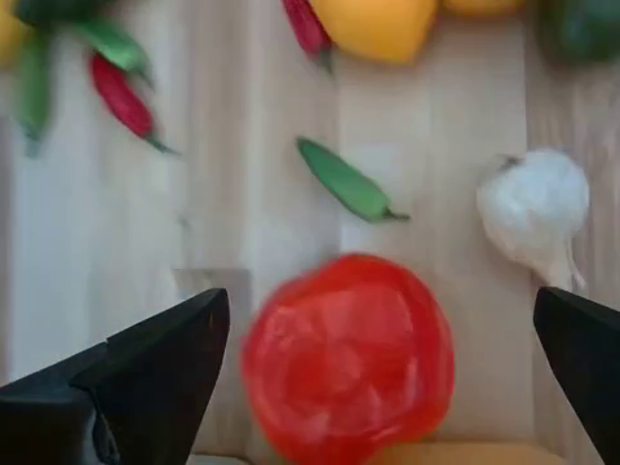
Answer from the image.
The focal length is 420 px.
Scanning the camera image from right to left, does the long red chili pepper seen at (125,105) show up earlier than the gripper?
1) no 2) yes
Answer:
1
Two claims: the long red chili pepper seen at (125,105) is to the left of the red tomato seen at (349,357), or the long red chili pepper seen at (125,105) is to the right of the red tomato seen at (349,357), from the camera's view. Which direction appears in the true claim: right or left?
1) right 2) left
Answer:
2
